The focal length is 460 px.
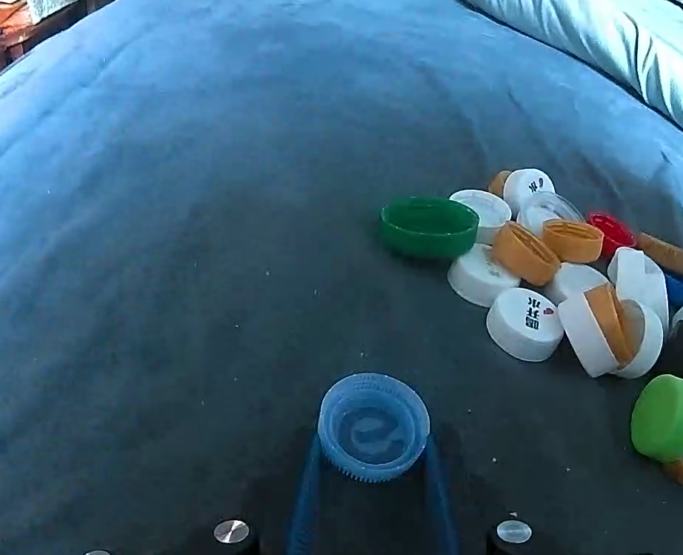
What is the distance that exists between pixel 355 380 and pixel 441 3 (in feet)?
2.567

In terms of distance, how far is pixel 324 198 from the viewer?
208 millimetres

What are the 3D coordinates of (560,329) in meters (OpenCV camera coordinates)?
(0.079, 0.017, 0.150)

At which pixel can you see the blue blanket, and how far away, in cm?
[145, 274], 16.4 cm

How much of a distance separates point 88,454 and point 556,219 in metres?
0.209

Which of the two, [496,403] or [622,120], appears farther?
[622,120]

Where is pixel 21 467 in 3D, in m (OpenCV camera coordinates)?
(-0.098, 0.053, 0.103)

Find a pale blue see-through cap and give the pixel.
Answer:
[373,428]

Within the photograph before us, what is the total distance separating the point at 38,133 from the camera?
0.246 meters

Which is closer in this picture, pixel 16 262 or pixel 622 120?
pixel 16 262

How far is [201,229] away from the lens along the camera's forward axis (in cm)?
18.5

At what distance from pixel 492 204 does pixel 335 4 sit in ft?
1.626

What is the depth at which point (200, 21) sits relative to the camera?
441mm

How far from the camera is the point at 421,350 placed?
5.88 inches

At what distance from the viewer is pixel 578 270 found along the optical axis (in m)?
0.175

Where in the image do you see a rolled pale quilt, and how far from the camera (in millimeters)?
[625, 24], 466 millimeters

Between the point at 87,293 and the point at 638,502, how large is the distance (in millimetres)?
209

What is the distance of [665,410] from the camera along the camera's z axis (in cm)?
11.6

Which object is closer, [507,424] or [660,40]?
[507,424]

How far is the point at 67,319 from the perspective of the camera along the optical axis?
0.474 ft
